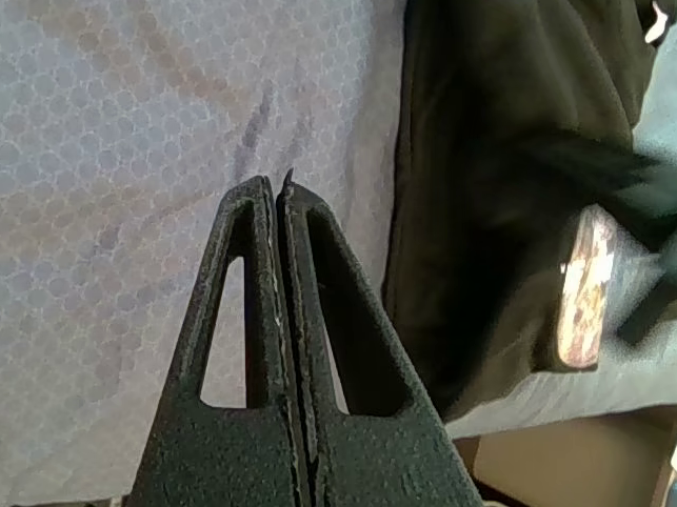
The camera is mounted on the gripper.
Input: Please tell me the depth of pixel <86, 56> as seen from the camera. Answer in m. Just the number.
Output: 0.205
Input: Are the camera and pixel <108, 250> separated by more than 0.4m?
Output: nope
Input: What distance is pixel <258, 26> from the camera at? Answer in m. Just the number.
Output: 0.259
Input: In three-dimensional space, how far apart are pixel <86, 56> and pixel <108, 250>? Answer in m. Just the number.
Output: 0.067
Input: what's the gap in depth from pixel <171, 489> to pixel <430, 275>
Answer in m. Just the number.
Output: 0.302
Input: How far away from the viewer does pixel <180, 19> sit? Answer in m. Just the number.
Output: 0.230
Input: If I'm looking through this camera, how far away is pixel <213, 54>? Answer in m. Just the number.
Output: 0.246
